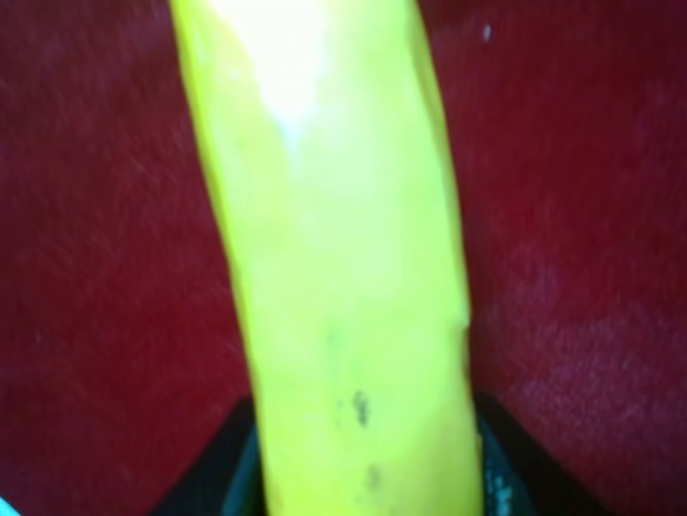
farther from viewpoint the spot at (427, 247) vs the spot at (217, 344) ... the spot at (217, 344)
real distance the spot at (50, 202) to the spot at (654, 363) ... 18 centimeters
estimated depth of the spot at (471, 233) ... 20 centimeters
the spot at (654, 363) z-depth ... 20 centimeters
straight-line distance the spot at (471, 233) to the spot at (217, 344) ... 8 centimeters
